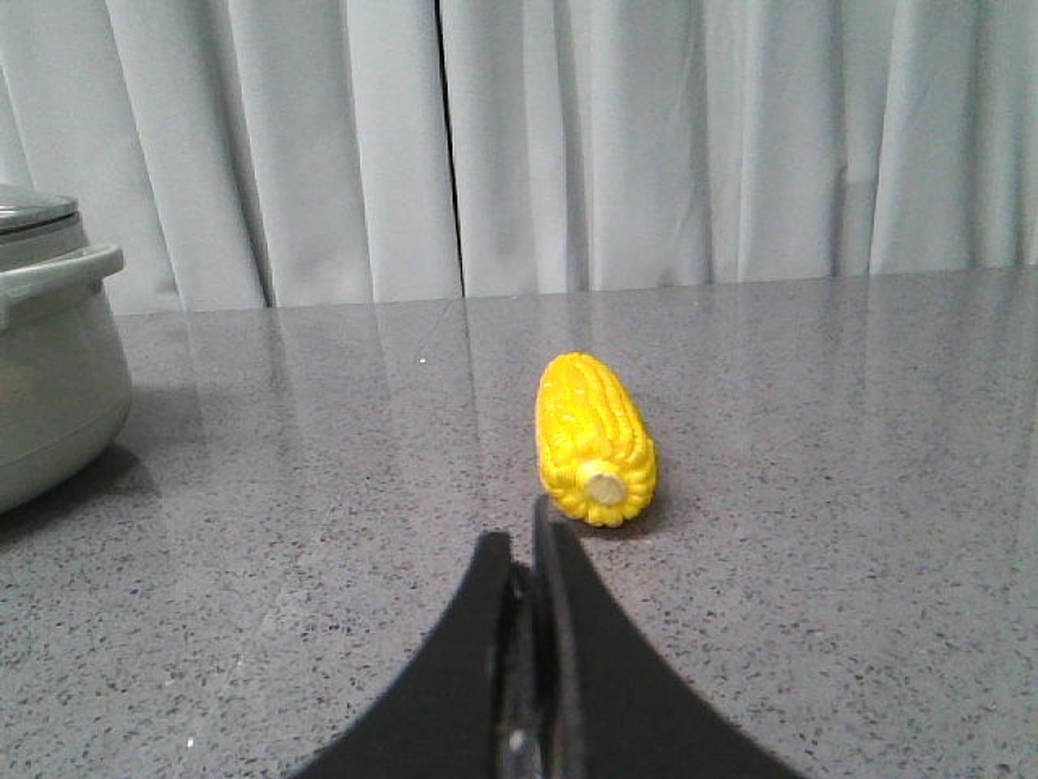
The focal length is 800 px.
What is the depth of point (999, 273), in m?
0.726
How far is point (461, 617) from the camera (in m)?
0.088
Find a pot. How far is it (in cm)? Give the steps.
Location: (62, 361)
Edge pixels: (65, 198), (65, 477)
Apparent span = 477 − 198 = 279 px
Physical span ≈ 14.1 cm
Distance = focal length × physical span / apparent span = 800 × 14.1 / 279 = 40.4 cm
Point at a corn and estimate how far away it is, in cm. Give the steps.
Location: (596, 450)
Edge pixels: (537, 443), (647, 435)
Apparent span = √((647 − 537)² + (443 − 435)²) = 110 px
Physical span ≈ 4.9 cm
Distance = focal length × physical span / apparent span = 800 × 4.9 / 110 = 35.6 cm
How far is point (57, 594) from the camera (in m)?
0.330
